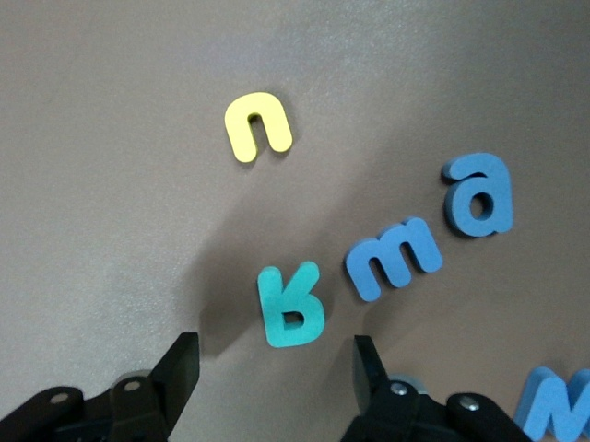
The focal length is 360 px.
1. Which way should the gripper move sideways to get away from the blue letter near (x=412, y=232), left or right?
left
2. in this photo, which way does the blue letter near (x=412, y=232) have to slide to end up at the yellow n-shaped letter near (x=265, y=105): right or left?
left
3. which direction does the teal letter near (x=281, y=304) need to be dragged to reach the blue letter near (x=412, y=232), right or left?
right
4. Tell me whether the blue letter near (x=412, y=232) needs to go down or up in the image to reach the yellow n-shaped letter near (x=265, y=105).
up
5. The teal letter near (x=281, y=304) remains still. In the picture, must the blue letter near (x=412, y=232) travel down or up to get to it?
down
